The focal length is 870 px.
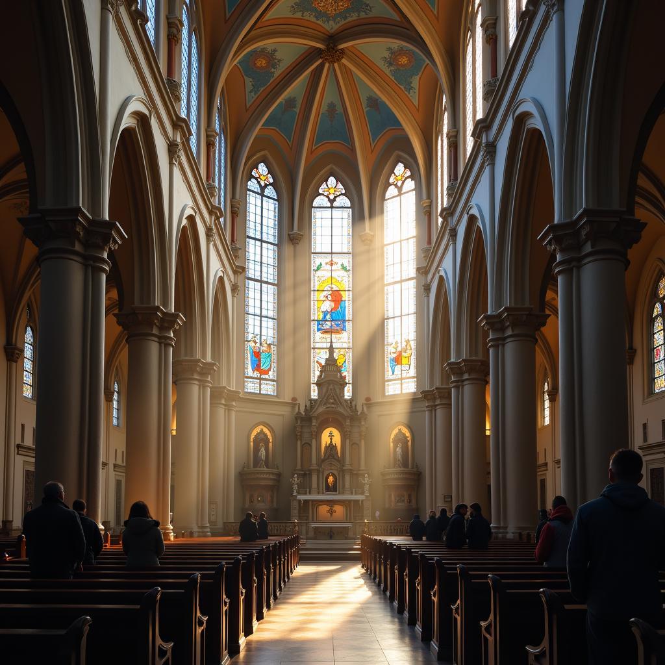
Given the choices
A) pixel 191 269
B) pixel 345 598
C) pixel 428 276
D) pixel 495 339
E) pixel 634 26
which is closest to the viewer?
pixel 634 26

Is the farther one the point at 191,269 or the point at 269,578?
the point at 191,269

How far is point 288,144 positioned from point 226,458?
1432 cm

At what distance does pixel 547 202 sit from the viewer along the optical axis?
19.3 meters

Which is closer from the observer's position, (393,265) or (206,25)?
(206,25)

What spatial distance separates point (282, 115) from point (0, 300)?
16703 mm

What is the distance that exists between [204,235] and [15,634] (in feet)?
74.5

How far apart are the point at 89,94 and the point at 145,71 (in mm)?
4380

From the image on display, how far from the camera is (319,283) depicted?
39844mm

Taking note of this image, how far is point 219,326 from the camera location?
32594 mm

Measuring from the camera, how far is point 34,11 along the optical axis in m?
12.6

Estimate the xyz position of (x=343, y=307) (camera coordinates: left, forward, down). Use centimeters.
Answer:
(-49, 3972, -114)

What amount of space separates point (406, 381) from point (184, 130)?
18.7 m

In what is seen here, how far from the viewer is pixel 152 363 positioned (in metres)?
19.7

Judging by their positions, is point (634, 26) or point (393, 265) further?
point (393, 265)

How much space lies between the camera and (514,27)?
66.0ft

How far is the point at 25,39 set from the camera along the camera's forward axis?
12.8 meters

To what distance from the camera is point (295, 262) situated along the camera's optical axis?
3950 centimetres

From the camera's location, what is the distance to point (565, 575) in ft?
26.8

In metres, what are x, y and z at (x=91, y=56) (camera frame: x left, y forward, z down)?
(3.82, 13.77, -4.36)

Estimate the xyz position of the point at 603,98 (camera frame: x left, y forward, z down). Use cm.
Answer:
(-420, 1349, -363)

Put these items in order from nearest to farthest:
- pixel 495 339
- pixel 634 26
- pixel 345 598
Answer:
pixel 634 26, pixel 345 598, pixel 495 339

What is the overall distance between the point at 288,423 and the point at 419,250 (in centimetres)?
938
